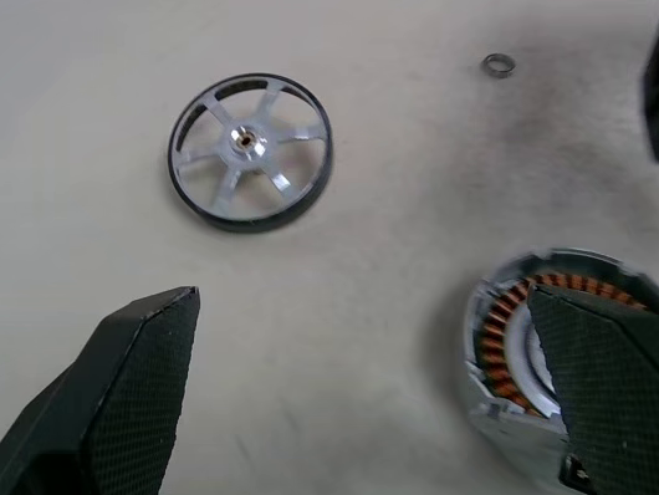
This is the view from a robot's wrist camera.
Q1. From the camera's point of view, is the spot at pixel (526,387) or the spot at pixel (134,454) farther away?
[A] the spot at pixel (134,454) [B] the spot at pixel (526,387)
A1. [B] the spot at pixel (526,387)

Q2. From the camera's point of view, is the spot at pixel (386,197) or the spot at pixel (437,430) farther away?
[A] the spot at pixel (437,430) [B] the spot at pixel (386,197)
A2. [B] the spot at pixel (386,197)

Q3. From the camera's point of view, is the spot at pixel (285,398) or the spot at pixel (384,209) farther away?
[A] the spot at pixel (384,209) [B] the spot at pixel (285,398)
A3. [A] the spot at pixel (384,209)

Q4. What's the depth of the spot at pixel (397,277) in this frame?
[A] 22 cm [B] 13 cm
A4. [A] 22 cm

